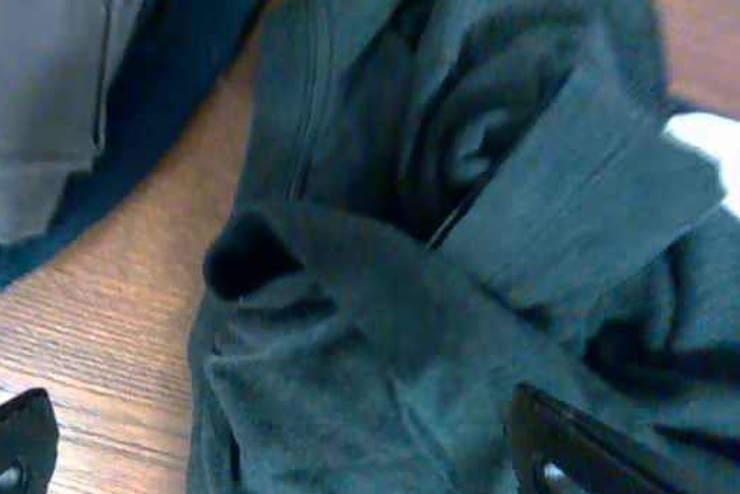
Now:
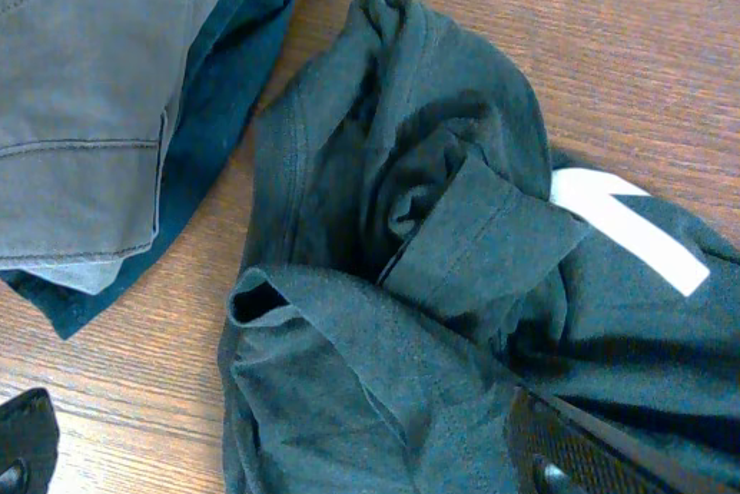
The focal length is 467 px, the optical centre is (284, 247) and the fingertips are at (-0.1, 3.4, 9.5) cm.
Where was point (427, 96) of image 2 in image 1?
out of view
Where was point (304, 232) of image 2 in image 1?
[316, 183]
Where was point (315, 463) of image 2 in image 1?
out of view
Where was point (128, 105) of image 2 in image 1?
out of view
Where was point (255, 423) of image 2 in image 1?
[235, 446]
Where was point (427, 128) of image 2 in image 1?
[505, 37]
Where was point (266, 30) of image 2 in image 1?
out of view
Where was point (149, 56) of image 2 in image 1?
out of view
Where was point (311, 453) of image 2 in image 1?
out of view
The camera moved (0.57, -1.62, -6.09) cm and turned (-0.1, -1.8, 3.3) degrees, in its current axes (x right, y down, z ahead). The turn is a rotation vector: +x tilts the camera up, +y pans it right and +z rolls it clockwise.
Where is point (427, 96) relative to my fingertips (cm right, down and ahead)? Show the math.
Match in image 1: out of view, so can't triangulate
Estimated depth ≈ 19.9 cm
Right of the camera = (x - centre x) * depth / focal length = (427 - 284) * 19.9 / 467 = 6.1 cm
Down from the camera = (y - centre y) * depth / focal length = (96 - 247) * 19.9 / 467 = -6.4 cm
From the fingertips = (right, down, depth) - fingertips = (6.1, -6.4, 19.9) - (-0.1, 3.4, 9.5) = (6.2, -9.8, 10.4) cm
Is that point where the fingertips would close? no
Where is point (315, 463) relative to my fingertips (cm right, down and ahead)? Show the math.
Match in image 1: out of view, so can't triangulate
Estimated depth ≈ 19.2 cm
Right of the camera = (x - centre x) * depth / focal length = (315 - 284) * 19.2 / 467 = 1.3 cm
Down from the camera = (y - centre y) * depth / focal length = (463 - 247) * 19.2 / 467 = 8.9 cm
From the fingertips = (right, down, depth) - fingertips = (1.3, 8.9, 19.2) - (-0.1, 3.4, 9.5) = (1.4, 5.5, 9.7) cm
Is that point where the fingertips would close? no
